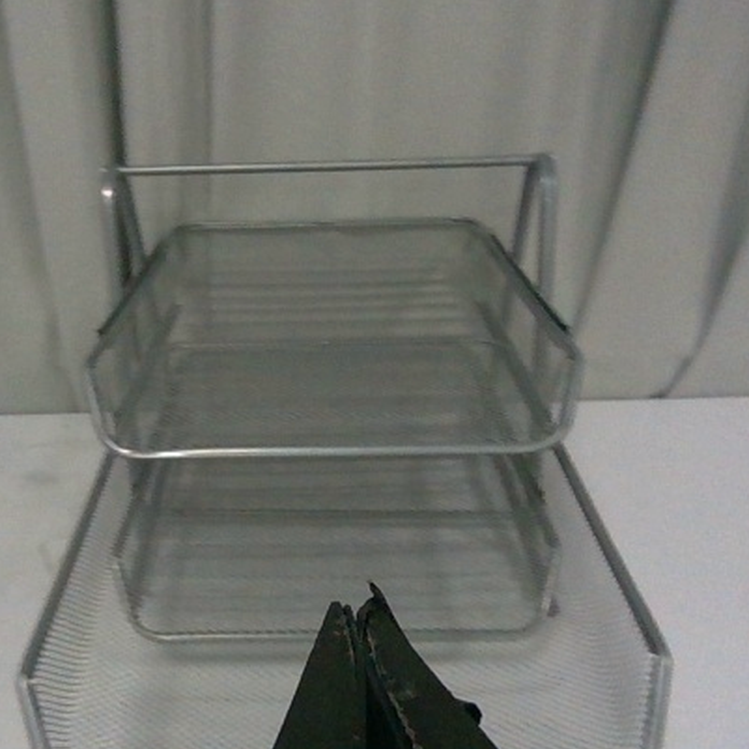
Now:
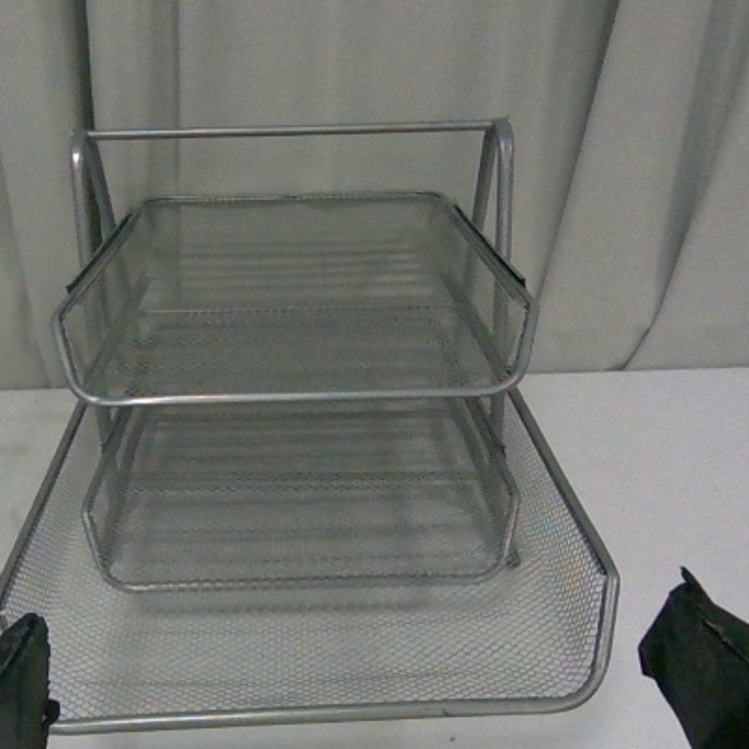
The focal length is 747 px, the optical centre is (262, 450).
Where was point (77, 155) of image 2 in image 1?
[108, 192]
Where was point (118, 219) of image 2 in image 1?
[148, 250]
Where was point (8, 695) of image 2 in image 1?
on the gripper
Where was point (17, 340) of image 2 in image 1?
[47, 366]
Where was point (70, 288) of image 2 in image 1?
[101, 332]
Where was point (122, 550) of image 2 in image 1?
[151, 594]
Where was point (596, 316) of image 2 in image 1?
[638, 344]
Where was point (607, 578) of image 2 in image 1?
[658, 657]
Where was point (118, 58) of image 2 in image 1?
[149, 87]
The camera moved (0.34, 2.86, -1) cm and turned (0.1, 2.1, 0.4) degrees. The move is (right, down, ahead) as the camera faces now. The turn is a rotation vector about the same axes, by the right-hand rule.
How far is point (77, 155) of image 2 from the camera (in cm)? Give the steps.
Match in image 1: (108, 192)
Lens distortion: small
Corrected for the turn = (108, 192) rotated by (-0.1, -2.1, -0.4) degrees = (78, 193)
Parallax in y = 193 - 155 = 38 px
Pixels from centre = 193 - 450 = -257 px
Depth = (focal length * move down - pixels from centre * move ahead) / parallax = (747 * 2.86 - (-257) * (-1)) / 38 = (2136.42 - 257) / 38 = 1879.42 / 38 = 49.5 cm
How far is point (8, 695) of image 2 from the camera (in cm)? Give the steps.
Match in image 1: it moves with the camera, so can't triangulate
Depth by eye ~ 8.4 cm
